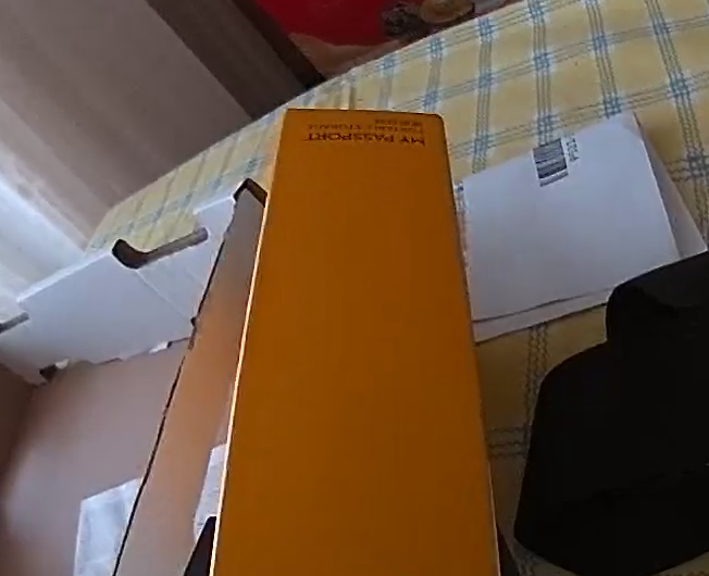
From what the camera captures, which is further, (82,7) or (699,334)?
(82,7)

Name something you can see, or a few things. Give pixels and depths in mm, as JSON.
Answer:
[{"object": "cardboard box", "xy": [63, 448], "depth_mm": 325}, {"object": "black pouch", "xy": [694, 426], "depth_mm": 152}]

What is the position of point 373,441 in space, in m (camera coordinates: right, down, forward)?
(0.003, 0.022, 0.093)

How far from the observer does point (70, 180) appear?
20.23 inches

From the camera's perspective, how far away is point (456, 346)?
0.345 ft

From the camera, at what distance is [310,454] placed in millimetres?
92

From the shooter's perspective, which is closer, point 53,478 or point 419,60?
point 53,478

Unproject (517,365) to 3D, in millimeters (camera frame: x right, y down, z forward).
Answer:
(51, 24, 204)

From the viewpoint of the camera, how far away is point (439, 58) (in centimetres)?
34.7

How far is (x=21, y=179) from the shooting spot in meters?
0.49

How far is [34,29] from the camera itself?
1.629 ft

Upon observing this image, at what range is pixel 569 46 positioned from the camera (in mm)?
292

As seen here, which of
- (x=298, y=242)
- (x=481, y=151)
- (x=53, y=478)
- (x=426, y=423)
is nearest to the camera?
(x=426, y=423)

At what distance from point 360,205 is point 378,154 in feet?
0.06

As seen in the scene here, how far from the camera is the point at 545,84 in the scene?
28.6cm

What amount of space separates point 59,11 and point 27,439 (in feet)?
1.25

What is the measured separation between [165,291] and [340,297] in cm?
19.0

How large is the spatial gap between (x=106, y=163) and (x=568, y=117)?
0.42 metres
